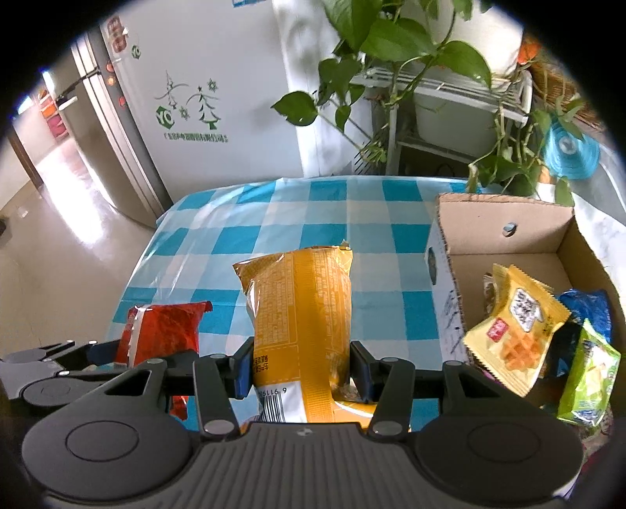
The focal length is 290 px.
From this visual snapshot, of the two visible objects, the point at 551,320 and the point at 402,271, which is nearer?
the point at 551,320

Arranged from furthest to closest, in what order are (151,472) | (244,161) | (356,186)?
(244,161) → (356,186) → (151,472)

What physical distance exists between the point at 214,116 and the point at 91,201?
119.6 cm

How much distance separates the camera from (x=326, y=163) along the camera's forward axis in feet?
1.559

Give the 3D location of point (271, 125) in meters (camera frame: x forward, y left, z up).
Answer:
(0.396, 0.048, 0.212)

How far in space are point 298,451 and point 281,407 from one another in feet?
0.184

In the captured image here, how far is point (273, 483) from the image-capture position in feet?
0.128

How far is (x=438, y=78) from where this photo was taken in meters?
0.293

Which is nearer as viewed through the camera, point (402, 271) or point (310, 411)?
point (310, 411)

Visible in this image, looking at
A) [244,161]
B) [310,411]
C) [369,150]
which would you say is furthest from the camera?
[244,161]

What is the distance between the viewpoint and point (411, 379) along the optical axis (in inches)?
3.00

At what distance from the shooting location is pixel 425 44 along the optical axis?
21.1cm

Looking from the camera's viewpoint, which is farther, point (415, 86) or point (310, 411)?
point (415, 86)

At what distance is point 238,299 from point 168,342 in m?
0.116

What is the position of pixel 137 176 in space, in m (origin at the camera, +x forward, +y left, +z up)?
(0.720, 0.486, 0.266)

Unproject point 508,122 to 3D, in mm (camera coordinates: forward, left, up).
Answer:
(258, -250, 178)

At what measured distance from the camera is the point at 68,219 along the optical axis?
112.3 cm

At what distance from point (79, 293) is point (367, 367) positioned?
40.79 inches

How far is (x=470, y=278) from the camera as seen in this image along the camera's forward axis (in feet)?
0.863

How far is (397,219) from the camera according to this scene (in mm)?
362

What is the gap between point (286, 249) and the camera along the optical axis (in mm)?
340

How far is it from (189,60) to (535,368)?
57.7cm

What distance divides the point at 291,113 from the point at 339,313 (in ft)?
0.929
